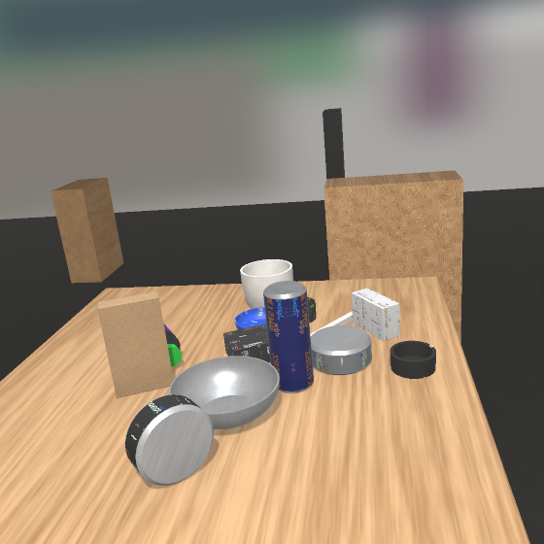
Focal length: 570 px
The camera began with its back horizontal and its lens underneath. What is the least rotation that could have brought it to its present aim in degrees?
Approximately 71 deg.
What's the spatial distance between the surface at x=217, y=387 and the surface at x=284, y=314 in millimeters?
Approximately 137 mm.
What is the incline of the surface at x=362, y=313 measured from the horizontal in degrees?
Approximately 90 deg.
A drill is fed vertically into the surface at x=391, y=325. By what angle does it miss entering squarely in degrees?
Approximately 90 deg.
